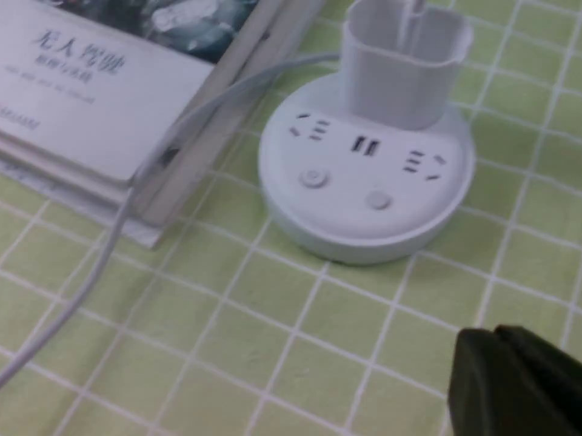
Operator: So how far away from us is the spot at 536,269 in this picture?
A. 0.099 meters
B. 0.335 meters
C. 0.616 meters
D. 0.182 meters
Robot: B.
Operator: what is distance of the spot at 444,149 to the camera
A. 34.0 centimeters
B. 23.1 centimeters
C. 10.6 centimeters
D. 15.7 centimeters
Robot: A.
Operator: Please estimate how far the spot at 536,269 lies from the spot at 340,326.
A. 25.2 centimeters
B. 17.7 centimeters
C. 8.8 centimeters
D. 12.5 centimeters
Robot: D.
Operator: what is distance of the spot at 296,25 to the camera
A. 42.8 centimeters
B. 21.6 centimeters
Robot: A.
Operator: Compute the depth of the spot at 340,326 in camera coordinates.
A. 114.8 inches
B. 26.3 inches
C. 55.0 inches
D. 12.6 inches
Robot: D.
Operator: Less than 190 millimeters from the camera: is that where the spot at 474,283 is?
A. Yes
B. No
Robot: B.
